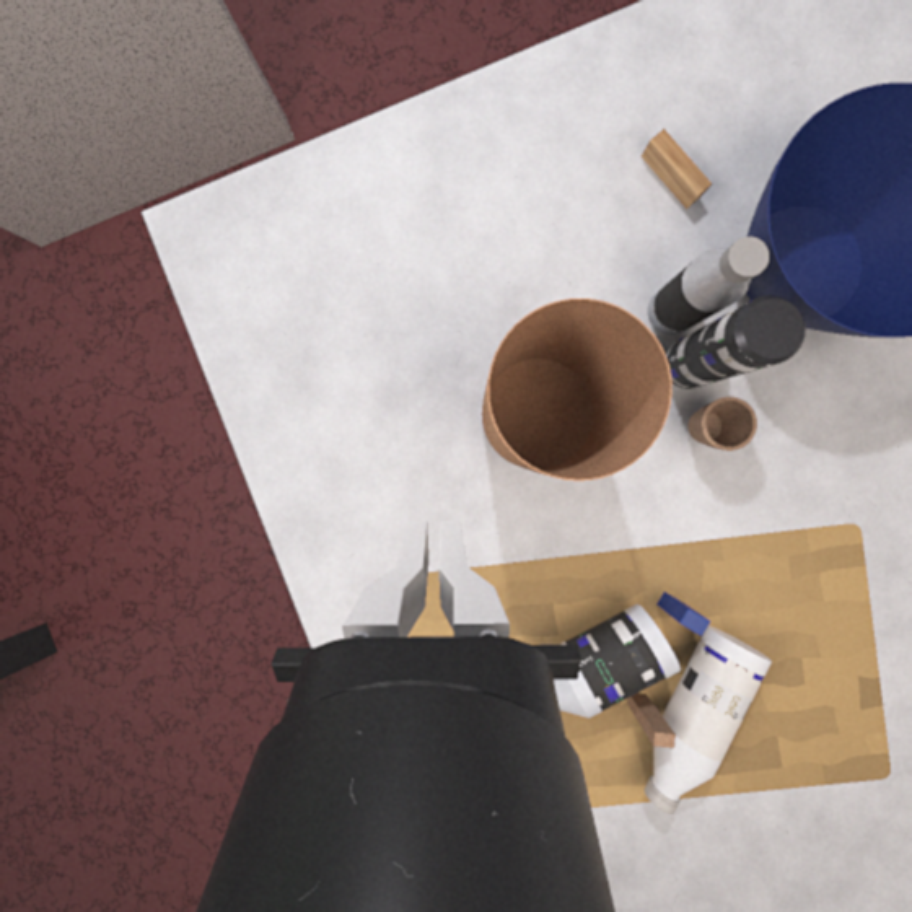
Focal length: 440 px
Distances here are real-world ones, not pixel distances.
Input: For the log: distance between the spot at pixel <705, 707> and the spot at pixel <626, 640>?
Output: About 10.0 centimeters.
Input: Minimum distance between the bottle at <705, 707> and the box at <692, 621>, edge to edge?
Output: About 2.0 centimeters.
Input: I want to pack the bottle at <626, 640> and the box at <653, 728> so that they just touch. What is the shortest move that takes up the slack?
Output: About 2.2 centimeters.
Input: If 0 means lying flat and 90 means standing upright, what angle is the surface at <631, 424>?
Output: About 90°.
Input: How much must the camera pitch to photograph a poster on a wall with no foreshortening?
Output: About 88°.
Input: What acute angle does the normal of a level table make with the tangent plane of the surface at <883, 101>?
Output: About 16°.
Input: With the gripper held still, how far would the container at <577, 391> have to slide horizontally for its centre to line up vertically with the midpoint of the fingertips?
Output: About 11.3 centimeters.
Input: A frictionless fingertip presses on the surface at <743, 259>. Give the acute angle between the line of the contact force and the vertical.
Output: About 0°.
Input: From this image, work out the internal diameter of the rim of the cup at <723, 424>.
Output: About 4.5 centimeters.
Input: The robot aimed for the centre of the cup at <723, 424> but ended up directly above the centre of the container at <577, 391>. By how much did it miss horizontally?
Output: About 17.7 centimeters.
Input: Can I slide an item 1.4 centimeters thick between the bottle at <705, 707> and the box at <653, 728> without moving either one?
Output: No.
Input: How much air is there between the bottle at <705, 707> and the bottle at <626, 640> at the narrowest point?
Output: About 2.0 centimeters.
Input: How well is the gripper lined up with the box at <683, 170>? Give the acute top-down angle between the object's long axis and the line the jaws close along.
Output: About 51°.
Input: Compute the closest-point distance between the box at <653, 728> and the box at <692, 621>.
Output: About 8.8 centimeters.
